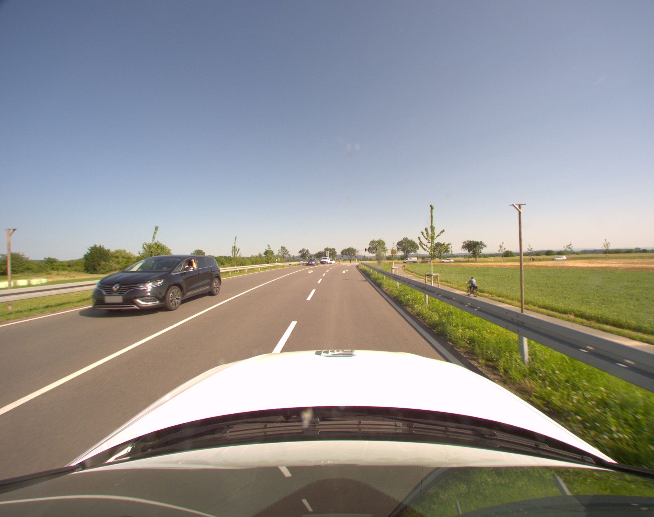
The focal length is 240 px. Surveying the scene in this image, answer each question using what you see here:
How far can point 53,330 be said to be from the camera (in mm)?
5263

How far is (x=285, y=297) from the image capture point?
377 inches

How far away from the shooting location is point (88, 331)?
5.24 metres

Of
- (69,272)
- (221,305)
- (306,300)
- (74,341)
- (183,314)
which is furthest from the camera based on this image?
(69,272)

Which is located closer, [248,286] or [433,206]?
[248,286]

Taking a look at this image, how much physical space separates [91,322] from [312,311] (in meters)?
5.36

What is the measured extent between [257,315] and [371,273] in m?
14.0

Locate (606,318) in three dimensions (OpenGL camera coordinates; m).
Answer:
(13.62, -3.02, -12.13)

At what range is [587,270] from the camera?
37.8 metres

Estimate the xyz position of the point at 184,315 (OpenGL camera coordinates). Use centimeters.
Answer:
(-403, -157, -672)

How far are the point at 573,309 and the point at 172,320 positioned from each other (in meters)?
19.6

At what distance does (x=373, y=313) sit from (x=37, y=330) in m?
7.66

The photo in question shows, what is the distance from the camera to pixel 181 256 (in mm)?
9235

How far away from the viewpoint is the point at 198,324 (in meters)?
5.72

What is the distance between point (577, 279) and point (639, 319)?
21048mm

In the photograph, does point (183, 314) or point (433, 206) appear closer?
point (183, 314)

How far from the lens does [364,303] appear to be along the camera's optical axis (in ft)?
26.5

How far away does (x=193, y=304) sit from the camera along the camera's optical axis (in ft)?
26.8

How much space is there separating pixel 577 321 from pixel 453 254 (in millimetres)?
69954

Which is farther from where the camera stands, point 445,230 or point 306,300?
point 445,230

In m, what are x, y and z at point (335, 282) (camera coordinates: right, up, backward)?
(0.28, -1.55, -15.37)

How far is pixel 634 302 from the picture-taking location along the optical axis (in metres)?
15.4

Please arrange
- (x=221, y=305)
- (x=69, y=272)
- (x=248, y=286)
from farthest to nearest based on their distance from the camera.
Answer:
(x=69, y=272) → (x=248, y=286) → (x=221, y=305)
